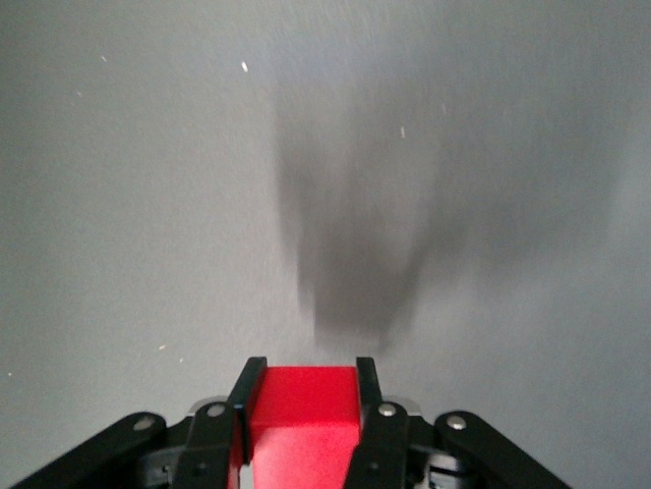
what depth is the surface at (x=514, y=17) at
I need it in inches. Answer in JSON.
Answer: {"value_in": 5.5}
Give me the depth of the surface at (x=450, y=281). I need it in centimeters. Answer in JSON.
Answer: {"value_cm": 17.0}
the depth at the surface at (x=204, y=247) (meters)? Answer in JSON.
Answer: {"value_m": 0.183}
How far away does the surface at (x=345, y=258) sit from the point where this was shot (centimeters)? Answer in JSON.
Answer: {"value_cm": 17.5}
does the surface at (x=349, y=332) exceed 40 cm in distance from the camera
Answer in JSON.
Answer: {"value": false}
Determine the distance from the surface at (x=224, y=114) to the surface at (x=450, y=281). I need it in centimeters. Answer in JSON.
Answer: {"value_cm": 12.0}
